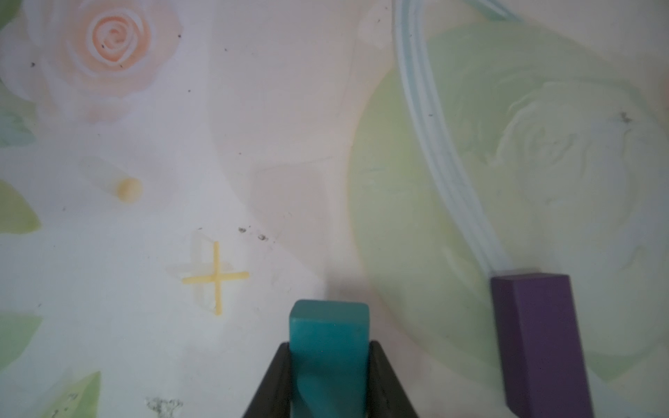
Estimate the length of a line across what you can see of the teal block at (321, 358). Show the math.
Physical size ≈ 2.7 cm
Endpoints: (291, 358), (367, 358)
Size in the image = 367 - 291 = 76 px
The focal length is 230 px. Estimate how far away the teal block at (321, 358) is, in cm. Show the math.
Distance = focal length · physical size / size in the image = 230 · 2.7 / 76 = 8.2 cm
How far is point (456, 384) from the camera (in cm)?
11.6
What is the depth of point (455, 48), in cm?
13.9
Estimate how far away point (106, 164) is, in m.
0.125
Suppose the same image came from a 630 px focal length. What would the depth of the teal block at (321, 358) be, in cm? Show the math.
Distance = focal length · physical size / size in the image = 630 · 2.7 / 76 = 22.4 cm
